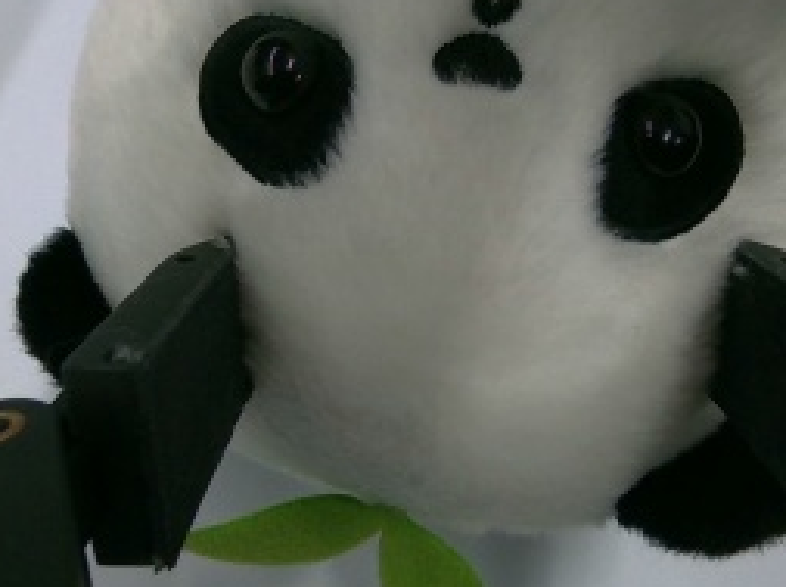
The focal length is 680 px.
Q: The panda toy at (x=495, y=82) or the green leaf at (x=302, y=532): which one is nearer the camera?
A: I'd say the panda toy.
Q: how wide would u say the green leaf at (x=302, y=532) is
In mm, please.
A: Best guess: 12 mm.
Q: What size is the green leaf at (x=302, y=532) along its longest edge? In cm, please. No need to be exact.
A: It comes to about 4 cm.
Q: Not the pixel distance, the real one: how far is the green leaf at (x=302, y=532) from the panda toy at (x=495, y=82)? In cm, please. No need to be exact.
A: It's about 12 cm.
